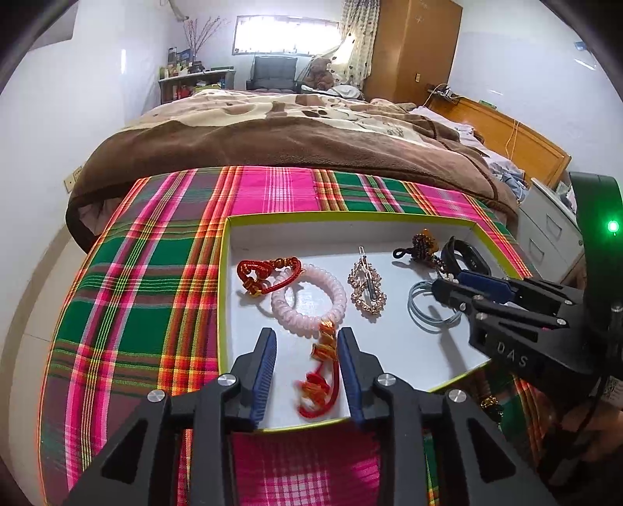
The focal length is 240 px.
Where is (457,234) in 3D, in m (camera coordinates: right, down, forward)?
(0.175, -0.045, 0.240)

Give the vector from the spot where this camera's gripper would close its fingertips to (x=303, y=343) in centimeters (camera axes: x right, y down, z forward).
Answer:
(-0.3, 1.1, 1.8)

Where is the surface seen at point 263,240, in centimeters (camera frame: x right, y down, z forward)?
(-3.8, -2.6, 19.3)

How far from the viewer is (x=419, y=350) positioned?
0.152m

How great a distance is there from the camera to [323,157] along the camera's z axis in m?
0.585

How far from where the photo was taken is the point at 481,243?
9.14 inches

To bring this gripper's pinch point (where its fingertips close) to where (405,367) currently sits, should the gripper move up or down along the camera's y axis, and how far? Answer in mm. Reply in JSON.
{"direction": "down", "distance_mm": 29}

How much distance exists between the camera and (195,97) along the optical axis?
843 mm

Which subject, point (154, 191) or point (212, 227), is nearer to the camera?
point (212, 227)

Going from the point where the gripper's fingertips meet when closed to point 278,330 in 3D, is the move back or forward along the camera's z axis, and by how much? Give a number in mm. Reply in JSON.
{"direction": "forward", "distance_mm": 21}

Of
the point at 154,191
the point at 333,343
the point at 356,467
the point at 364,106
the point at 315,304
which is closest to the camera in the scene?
the point at 356,467

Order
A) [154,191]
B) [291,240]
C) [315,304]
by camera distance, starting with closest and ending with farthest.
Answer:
1. [315,304]
2. [291,240]
3. [154,191]

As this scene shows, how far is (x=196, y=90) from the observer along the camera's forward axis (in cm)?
167.1

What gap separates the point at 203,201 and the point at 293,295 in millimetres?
161

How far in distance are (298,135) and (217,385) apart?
2.273 feet

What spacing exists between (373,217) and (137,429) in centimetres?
21.9

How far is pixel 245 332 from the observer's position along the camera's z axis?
0.486 feet

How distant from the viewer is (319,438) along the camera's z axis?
4.30 inches

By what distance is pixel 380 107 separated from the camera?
1.098 meters

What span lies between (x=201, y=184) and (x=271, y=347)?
24.6 cm

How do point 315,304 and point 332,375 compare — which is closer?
point 332,375

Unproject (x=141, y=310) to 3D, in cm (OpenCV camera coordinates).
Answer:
(-12.4, 2.8, 14.4)

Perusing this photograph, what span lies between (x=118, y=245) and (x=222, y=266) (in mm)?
134

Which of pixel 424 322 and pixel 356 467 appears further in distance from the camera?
pixel 424 322

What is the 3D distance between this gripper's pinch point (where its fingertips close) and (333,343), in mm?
22

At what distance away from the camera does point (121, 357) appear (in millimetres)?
117

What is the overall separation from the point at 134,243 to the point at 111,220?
8.3 cm
